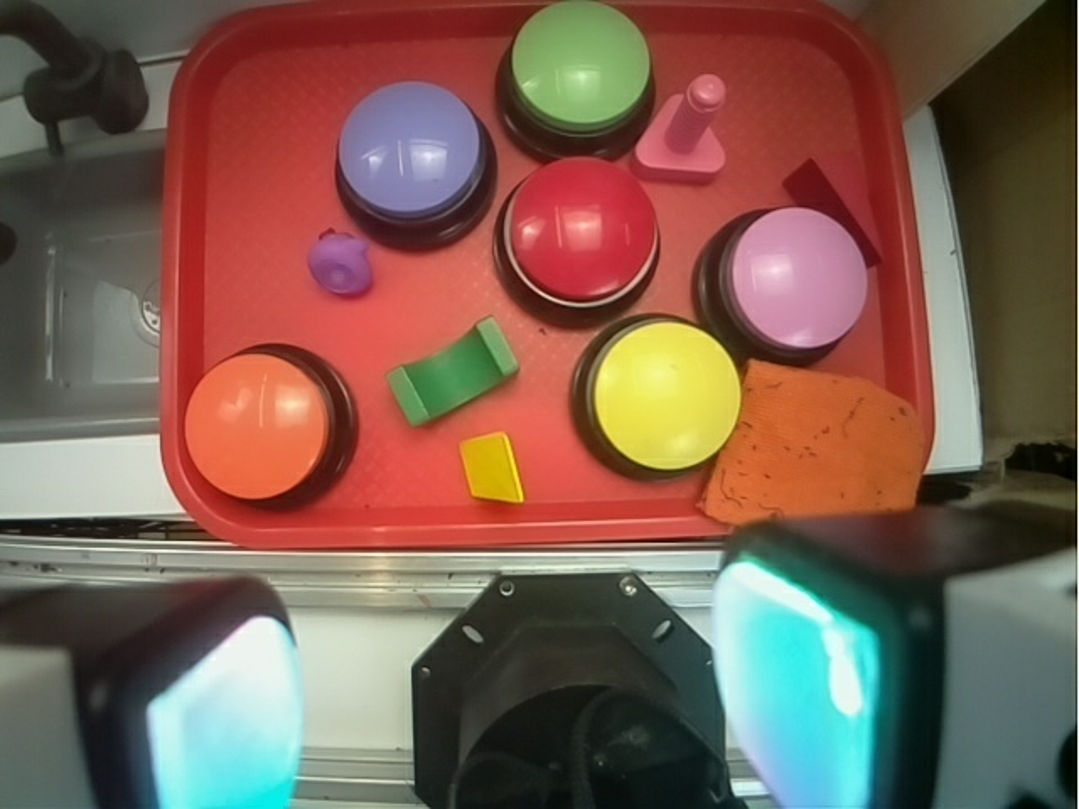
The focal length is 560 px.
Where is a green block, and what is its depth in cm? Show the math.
Position in the image: (450, 373)
Opposite edges: (398, 405), (508, 343)
Size in pixels = sqrt((508 - 398)^2 + (405 - 343)^2) = 126 px
True size ≈ 6.1 cm
Distance from the camera = focal length * true size / size in pixels = 560 * 6.1 / 126 = 27.1 cm
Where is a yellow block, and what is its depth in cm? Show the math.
Position in the image: (493, 467)
Opposite edges: (482, 435), (499, 500)
Size in pixels = sqrt((499 - 482)^2 + (500 - 435)^2) = 67 px
True size ≈ 3.2 cm
Distance from the camera = focal length * true size / size in pixels = 560 * 3.2 / 67 = 26.7 cm
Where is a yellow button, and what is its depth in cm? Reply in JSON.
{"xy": [666, 396], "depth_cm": 26.4}
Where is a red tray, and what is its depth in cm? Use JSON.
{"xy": [255, 51], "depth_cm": 30.5}
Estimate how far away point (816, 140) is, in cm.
30.9
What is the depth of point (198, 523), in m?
0.281
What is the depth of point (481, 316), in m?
0.301
